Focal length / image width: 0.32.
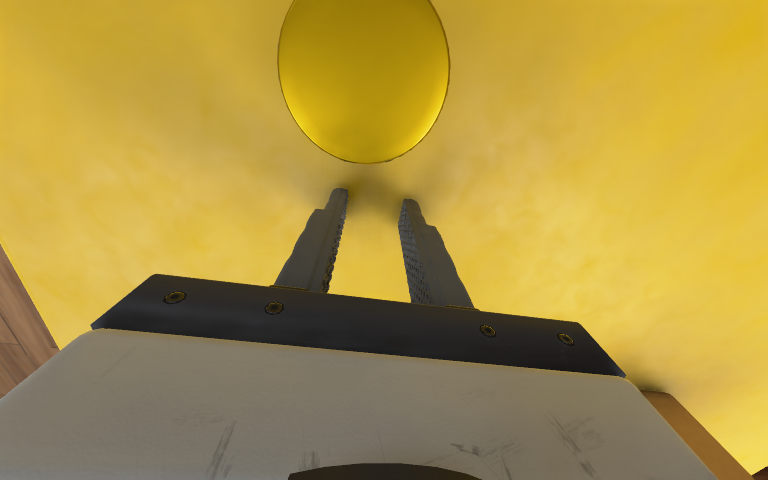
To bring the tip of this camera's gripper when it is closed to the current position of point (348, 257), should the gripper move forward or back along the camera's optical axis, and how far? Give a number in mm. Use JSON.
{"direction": "forward", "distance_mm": 22}

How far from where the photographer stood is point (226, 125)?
0.178m

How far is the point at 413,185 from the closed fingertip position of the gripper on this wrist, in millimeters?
34

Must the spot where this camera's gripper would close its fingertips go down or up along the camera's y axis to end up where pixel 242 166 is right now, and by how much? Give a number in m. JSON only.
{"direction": "up", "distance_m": 0.028}

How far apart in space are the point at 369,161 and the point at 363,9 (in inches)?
1.78

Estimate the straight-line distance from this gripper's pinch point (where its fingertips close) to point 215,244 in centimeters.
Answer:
13.3

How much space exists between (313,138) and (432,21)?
0.053m

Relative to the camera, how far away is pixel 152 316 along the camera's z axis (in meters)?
0.062

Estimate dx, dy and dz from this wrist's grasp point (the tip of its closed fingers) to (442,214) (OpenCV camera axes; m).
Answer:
(0.054, 0.004, 0.005)

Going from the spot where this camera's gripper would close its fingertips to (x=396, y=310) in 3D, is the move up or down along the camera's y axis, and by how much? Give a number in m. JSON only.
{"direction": "down", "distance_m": 0.044}

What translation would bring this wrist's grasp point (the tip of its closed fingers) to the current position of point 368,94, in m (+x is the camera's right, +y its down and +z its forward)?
(0.002, -0.026, -0.114)

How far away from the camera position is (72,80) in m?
0.164

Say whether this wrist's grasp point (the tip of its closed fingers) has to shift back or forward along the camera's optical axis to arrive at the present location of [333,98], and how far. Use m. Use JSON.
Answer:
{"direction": "back", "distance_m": 0.114}

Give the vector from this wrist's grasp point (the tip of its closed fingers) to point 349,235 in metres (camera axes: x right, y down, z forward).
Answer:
(-0.020, 0.020, 0.012)

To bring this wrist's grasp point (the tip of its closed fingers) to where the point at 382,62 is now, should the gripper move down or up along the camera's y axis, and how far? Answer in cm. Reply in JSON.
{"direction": "up", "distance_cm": 3.4}

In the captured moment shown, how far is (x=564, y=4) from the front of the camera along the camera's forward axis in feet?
0.502

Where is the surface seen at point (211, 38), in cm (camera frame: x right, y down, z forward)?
(-10.0, -11.6, 15.6)

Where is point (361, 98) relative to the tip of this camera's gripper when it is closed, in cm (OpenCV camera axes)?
(0.0, -2.5, -11.4)

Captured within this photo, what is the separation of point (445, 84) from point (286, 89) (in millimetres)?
54

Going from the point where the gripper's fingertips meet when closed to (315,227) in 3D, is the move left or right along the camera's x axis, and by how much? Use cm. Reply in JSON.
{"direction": "left", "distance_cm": 2.7}
